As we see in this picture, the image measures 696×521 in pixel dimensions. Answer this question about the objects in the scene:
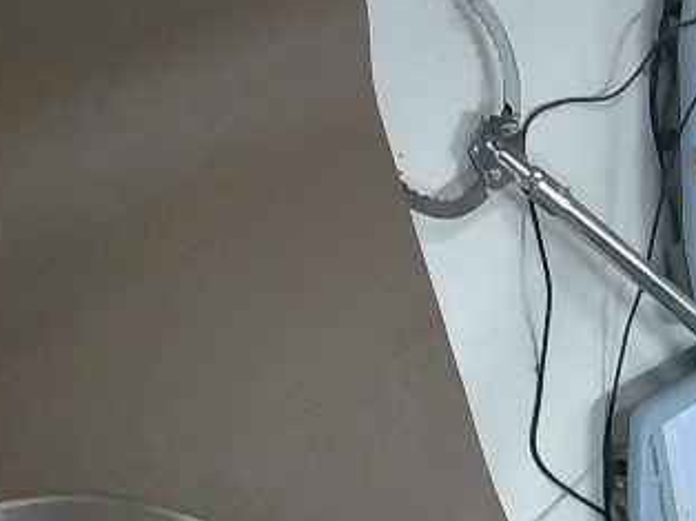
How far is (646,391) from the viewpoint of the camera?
79.0cm

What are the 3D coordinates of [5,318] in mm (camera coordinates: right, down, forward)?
(-109, 18, 328)

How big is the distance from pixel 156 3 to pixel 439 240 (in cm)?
29.5

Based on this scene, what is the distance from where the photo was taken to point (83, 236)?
34.9 centimetres

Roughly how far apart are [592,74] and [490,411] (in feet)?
0.89

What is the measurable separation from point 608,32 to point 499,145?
190 millimetres

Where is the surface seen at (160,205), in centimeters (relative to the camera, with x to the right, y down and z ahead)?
(-6.7, -2.0, 37.1)

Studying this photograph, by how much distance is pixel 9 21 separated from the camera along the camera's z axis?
33.7 centimetres

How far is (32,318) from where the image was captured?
13.17 inches

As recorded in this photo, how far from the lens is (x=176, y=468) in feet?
1.21

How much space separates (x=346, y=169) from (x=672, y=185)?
1.475 feet

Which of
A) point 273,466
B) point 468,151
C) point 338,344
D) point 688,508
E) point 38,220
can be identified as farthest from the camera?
point 688,508

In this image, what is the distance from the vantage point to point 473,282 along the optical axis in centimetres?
65.1

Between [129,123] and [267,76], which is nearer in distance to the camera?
[129,123]

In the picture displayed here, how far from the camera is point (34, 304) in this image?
335 millimetres

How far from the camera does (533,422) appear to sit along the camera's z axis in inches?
27.00

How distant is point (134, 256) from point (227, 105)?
0.07 m

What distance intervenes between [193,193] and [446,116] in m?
0.29

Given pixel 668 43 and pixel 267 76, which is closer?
pixel 267 76

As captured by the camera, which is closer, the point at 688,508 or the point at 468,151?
the point at 468,151

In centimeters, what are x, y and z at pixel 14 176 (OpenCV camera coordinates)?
(-10.7, -2.7, 33.4)

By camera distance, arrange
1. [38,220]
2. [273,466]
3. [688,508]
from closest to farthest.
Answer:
[38,220]
[273,466]
[688,508]

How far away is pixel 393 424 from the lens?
44.5 cm
